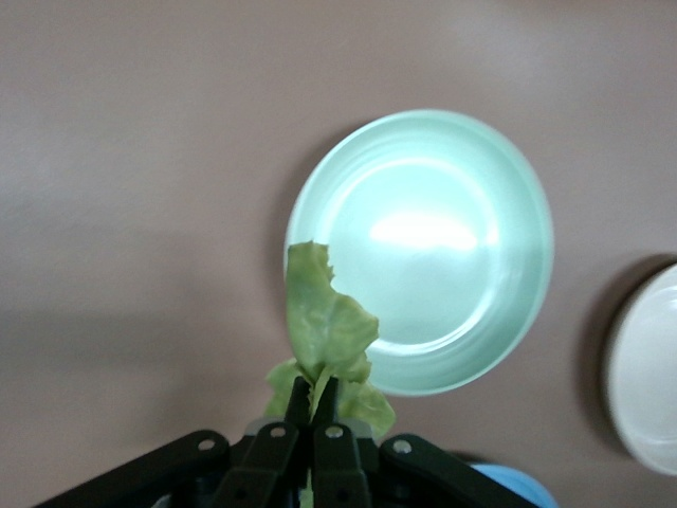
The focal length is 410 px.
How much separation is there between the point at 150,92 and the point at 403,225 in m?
0.189

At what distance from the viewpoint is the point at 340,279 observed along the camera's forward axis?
0.289 meters

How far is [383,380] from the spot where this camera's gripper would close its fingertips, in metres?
0.133

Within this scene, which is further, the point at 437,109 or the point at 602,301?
the point at 602,301

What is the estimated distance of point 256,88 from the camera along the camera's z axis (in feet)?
0.894

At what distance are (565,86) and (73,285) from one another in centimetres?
39.0

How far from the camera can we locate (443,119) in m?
0.280

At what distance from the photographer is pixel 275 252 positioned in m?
0.285

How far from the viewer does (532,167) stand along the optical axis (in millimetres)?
327

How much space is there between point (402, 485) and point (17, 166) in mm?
276

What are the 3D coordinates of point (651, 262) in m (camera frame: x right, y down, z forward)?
(0.279, 0.004, 0.366)

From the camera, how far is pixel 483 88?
0.311 m

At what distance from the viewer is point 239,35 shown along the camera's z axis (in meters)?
0.267

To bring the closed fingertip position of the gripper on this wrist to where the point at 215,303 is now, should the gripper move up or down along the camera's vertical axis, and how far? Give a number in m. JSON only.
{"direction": "up", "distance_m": 0.032}

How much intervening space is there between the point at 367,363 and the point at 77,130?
230mm

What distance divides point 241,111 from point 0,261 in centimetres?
17.4

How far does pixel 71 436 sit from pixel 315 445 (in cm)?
23.7

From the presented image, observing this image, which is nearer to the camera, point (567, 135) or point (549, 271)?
point (549, 271)

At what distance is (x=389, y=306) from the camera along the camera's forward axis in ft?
0.983

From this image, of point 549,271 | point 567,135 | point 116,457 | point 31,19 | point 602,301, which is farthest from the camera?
point 602,301

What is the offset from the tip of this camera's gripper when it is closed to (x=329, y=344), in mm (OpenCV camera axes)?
(6, -32, -18)

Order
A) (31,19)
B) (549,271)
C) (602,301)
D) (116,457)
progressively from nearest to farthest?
(31,19) < (116,457) < (549,271) < (602,301)

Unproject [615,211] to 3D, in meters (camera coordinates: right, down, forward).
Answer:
(0.236, -0.041, 0.352)

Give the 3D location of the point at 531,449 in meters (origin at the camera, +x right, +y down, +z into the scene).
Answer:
(0.164, 0.165, 0.352)

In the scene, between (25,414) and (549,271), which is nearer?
(25,414)

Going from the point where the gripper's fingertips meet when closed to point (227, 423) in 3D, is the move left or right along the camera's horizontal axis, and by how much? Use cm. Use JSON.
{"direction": "left", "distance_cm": 7.0}

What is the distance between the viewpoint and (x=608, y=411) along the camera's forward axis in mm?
368
